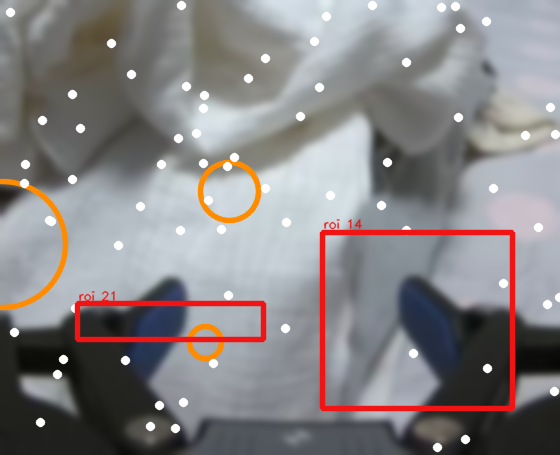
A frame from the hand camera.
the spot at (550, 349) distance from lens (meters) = 0.091
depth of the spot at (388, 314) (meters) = 0.328
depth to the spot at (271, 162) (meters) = 0.288
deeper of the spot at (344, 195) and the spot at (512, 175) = spot at (512, 175)
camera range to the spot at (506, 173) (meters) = 0.495
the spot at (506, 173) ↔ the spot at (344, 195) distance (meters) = 0.301
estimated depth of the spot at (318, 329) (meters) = 0.249
